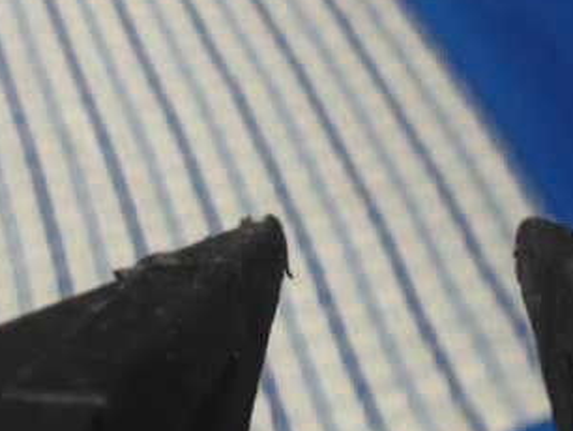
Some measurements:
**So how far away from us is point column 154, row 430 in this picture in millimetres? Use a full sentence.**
Relative to the camera, point column 154, row 430 sits at a depth of 99 millimetres.

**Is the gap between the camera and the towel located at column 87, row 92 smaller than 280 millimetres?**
no

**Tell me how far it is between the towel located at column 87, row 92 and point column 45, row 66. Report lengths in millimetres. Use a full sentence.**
Measured point to point, the towel located at column 87, row 92 and point column 45, row 66 are 25 millimetres apart.

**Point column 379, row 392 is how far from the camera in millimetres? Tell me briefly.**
Point column 379, row 392 sits 385 millimetres from the camera.

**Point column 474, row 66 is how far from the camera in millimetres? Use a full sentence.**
From where the picture was taken, point column 474, row 66 is about 487 millimetres away.

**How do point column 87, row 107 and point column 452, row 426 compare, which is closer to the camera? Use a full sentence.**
Out of point column 87, row 107 and point column 452, row 426, closest to the camera is point column 452, row 426.

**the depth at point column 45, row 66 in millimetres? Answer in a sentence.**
The distance from the camera to point column 45, row 66 comes out to 502 millimetres.

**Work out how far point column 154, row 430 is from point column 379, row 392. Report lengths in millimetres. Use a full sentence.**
A straight line from point column 154, row 430 to point column 379, row 392 would be 291 millimetres long.

